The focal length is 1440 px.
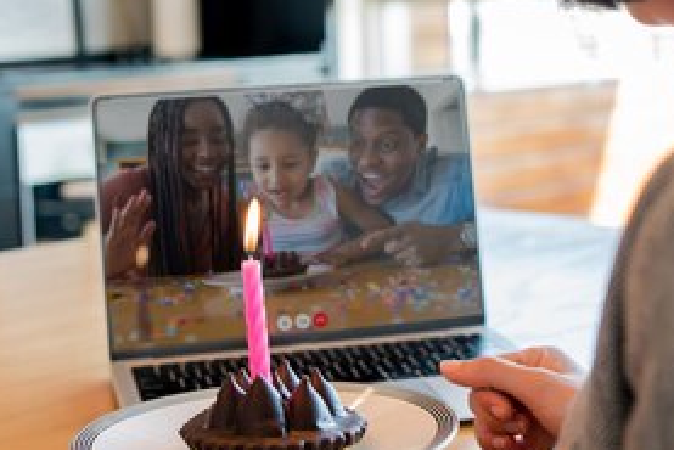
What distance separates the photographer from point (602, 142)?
13.2 feet

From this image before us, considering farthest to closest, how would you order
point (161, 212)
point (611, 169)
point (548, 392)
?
point (611, 169) > point (161, 212) > point (548, 392)

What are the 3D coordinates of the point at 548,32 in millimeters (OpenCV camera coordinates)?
(594, -539, 4015)

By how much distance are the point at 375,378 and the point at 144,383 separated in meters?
0.20

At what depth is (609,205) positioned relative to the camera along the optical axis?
163 inches

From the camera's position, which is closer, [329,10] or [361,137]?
[361,137]

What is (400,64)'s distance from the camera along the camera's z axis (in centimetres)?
441

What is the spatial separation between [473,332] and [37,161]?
2.38m

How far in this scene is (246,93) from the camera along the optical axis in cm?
133

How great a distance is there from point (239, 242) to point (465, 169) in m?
0.23

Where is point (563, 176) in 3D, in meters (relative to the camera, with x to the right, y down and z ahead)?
(0.65, -0.14, 4.16)

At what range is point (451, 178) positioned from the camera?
4.51ft

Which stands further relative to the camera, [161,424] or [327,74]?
[327,74]

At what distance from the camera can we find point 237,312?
52.5 inches

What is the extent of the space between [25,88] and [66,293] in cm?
193

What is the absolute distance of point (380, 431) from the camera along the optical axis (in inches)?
40.2

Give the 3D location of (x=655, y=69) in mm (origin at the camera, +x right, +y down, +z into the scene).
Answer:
(841, -411, 3776)

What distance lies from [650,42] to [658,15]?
9.80 feet

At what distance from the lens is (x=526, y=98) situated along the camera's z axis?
4.12m

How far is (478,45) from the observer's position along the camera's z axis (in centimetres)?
416

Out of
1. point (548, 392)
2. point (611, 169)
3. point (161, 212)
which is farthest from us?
point (611, 169)

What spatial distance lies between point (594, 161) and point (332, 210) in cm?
283

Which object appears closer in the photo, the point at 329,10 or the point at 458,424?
the point at 458,424
